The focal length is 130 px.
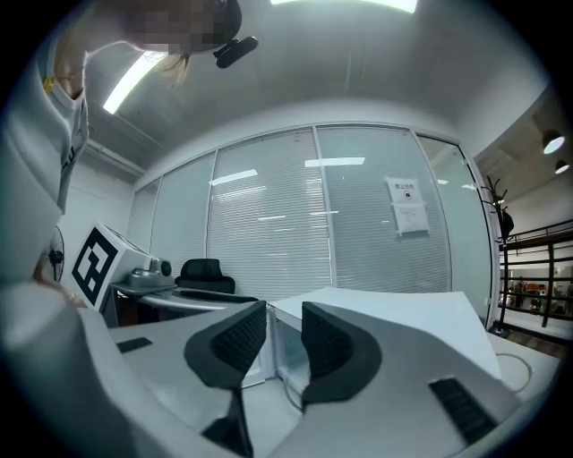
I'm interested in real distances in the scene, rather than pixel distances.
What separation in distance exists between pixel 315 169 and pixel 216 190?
94.7 cm

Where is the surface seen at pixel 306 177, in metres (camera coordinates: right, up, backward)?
(0.168, 0.474, -1.050)

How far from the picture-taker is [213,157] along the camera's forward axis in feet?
4.286

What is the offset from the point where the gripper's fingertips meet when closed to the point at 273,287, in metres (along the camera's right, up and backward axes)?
(-0.084, -0.326, -0.847)

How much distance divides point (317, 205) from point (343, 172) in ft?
1.221

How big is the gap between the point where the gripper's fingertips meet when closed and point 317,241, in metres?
0.874

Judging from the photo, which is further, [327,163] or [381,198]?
[327,163]

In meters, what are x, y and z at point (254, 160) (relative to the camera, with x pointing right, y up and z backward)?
(-0.298, 0.717, -1.182)

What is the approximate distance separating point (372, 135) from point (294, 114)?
85.2 centimetres

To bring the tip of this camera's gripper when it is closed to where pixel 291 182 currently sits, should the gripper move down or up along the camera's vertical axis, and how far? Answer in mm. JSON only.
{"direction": "up", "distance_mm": 484}

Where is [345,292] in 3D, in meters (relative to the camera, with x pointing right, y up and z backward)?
(0.196, -0.187, -0.412)

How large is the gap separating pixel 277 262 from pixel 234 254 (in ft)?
1.224

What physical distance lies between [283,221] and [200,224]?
2.649 feet

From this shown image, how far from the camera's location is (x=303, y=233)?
978mm

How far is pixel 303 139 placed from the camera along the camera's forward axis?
1.126 metres

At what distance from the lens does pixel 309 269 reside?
3.042 ft

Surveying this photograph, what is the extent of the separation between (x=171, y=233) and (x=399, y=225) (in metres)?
2.163

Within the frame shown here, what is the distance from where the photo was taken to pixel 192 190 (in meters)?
1.279

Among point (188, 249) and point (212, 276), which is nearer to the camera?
point (212, 276)

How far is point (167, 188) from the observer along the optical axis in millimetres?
1410

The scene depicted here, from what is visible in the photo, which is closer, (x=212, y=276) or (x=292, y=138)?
(x=212, y=276)

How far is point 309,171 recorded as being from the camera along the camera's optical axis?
105.4 centimetres

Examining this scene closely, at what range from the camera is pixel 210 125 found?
1.444 metres

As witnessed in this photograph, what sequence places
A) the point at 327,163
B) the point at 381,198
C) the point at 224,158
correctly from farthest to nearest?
the point at 224,158 > the point at 327,163 > the point at 381,198

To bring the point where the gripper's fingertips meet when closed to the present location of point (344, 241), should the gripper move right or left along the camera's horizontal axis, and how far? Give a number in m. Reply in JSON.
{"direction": "right", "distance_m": 0.420}

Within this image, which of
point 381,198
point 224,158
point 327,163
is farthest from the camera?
point 224,158

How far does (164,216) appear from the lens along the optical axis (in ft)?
4.364
